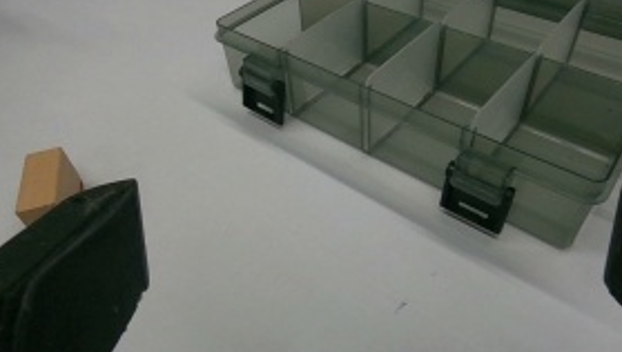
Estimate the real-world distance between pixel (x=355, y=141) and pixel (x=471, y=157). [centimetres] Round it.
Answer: 7 cm.
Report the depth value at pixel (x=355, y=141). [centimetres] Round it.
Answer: 23 cm.
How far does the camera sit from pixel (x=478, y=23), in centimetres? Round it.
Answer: 27 cm.
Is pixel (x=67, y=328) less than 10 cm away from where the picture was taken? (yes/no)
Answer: Yes.
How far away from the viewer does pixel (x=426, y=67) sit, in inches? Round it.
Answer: 9 in.
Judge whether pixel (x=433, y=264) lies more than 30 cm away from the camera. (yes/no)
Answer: No.
